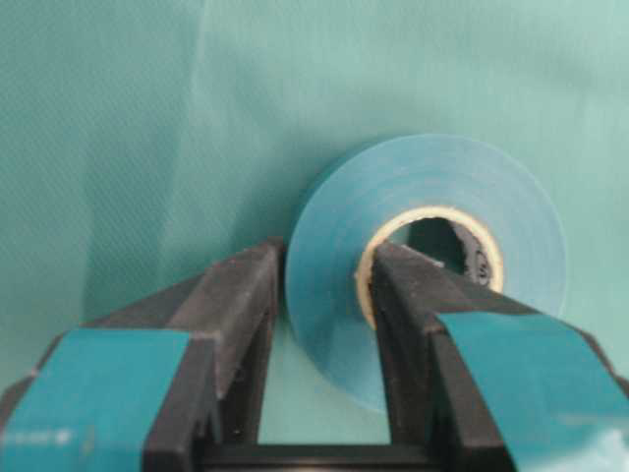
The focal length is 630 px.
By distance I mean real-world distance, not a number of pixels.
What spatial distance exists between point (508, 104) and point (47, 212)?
12.0cm

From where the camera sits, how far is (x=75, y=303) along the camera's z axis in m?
0.154

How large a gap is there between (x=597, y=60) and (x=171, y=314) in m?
0.133

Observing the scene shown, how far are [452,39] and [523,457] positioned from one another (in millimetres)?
118

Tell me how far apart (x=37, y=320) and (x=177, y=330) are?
0.074 meters

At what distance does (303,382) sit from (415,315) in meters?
0.075

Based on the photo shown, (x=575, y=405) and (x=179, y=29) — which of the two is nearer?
(x=575, y=405)

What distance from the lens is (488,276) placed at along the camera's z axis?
0.495 feet

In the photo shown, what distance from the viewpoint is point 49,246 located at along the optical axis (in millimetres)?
150

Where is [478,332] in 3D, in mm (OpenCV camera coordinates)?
(25, 14, 88)

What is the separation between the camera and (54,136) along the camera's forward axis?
0.145 m

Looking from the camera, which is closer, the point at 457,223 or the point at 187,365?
the point at 187,365

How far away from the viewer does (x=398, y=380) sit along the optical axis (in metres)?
0.129

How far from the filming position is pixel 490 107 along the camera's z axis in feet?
0.539

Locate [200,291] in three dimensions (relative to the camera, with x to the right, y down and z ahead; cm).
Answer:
(-1.9, 1.1, 11.6)

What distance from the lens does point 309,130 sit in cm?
15.6

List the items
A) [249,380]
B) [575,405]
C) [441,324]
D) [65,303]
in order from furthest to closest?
[65,303] > [249,380] > [441,324] > [575,405]

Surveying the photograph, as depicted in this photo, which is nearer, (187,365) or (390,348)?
(187,365)

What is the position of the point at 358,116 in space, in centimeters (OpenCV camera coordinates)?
(1.4, -2.9, 15.8)

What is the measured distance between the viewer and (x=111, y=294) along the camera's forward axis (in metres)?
0.155

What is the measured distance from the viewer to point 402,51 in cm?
15.7

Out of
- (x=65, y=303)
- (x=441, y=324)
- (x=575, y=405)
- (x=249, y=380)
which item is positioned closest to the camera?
(x=575, y=405)

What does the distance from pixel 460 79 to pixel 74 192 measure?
0.330 ft
